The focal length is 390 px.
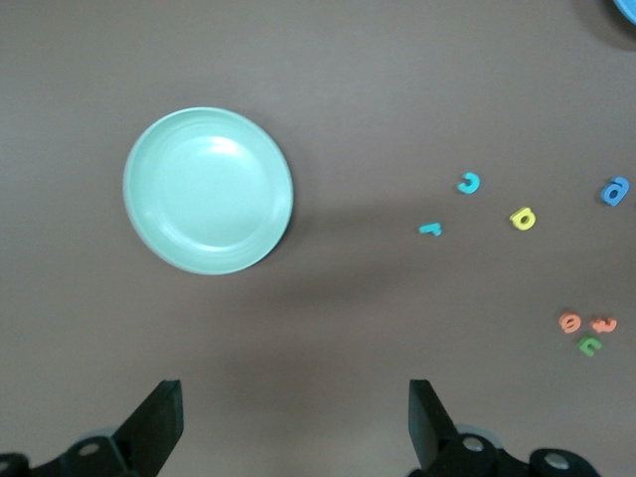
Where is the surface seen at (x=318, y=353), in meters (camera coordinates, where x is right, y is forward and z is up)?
(-0.004, 0.529, -0.152)

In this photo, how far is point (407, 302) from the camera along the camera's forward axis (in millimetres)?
512

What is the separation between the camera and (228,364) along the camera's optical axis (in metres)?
0.533

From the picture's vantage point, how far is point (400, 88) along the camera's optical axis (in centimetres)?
45.0

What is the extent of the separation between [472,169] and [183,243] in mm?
370

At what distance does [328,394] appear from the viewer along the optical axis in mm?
543

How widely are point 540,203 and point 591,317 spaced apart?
0.590ft

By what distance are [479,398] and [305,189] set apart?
38.5 centimetres

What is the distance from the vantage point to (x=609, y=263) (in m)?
0.499

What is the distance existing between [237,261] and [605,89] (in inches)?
19.08

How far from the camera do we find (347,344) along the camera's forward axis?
526mm

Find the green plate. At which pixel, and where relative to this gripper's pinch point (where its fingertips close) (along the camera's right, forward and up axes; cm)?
(208, 190), offset (-12.8, 30.6, 12.6)

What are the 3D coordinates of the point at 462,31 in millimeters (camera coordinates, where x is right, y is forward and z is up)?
(161, 434, 241)

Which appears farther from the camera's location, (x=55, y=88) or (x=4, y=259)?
(x=4, y=259)

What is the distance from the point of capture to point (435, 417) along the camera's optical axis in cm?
11.9

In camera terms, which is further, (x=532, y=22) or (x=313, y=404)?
(x=313, y=404)

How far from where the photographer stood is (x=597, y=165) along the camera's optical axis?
47.0cm

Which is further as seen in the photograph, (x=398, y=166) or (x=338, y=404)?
(x=338, y=404)
